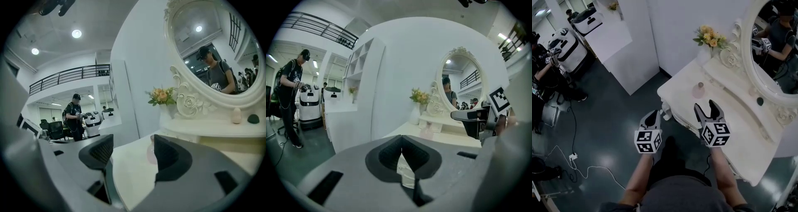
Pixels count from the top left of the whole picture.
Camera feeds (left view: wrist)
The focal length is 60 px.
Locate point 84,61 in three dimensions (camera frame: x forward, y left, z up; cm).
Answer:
(281.2, 305.7, 279.8)

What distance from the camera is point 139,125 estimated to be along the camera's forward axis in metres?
0.920

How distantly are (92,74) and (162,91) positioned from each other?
3966mm

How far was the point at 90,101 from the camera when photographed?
158.37 inches

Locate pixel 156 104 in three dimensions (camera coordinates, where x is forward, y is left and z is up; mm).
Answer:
(543, -211, 11)

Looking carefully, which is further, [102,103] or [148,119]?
[102,103]

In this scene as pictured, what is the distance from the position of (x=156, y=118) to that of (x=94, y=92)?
3141 millimetres

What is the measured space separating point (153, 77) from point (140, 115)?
516mm

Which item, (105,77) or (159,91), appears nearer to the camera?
(159,91)

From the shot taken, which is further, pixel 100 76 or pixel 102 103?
pixel 102 103

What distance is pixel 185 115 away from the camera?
27.9 centimetres

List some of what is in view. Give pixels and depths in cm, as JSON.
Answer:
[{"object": "container", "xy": [150, 153], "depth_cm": 19.5}]

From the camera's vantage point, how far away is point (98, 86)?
291.1cm

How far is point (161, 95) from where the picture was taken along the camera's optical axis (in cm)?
33.5

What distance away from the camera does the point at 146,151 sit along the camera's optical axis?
0.830 feet

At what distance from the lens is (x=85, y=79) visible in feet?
8.586

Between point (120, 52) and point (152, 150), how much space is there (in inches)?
66.49

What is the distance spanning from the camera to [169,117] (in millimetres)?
366
